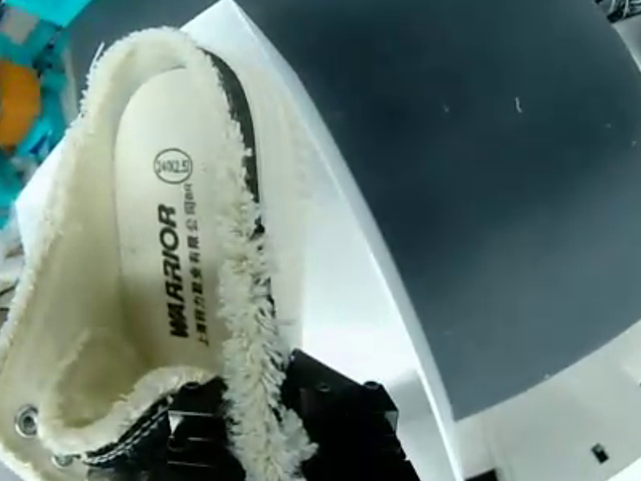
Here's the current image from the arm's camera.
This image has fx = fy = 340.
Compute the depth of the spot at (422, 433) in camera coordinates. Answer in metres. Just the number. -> 0.167
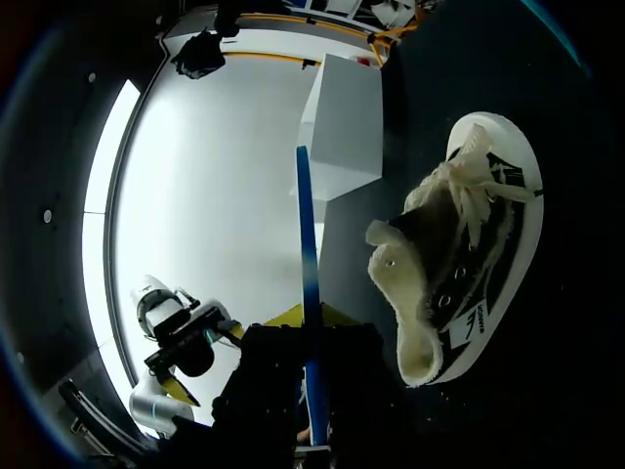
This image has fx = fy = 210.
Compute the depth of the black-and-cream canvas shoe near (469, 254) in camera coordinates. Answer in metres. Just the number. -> 0.097
